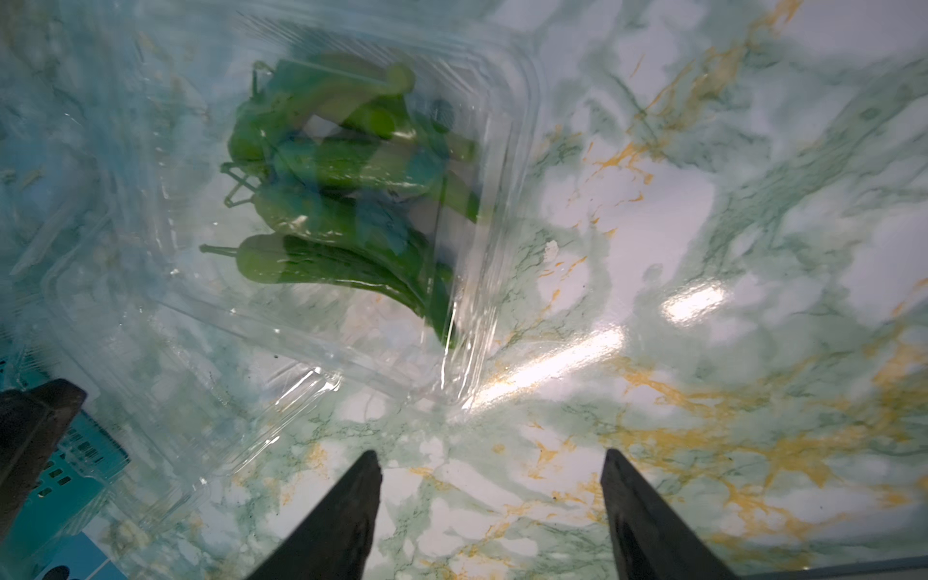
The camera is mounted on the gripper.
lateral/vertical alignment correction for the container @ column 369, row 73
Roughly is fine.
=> Left: 0.05 metres, up: 0.10 metres
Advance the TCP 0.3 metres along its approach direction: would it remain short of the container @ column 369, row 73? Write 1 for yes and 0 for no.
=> 0
